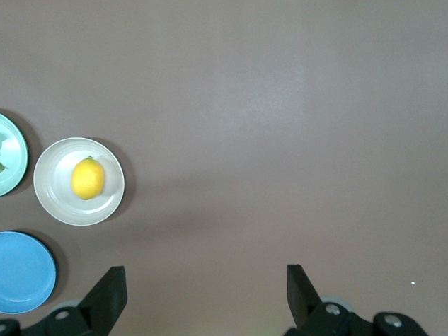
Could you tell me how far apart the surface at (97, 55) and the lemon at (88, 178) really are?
~0.268 m
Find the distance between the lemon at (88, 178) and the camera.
~0.562 m
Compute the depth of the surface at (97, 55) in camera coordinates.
~0.593 m
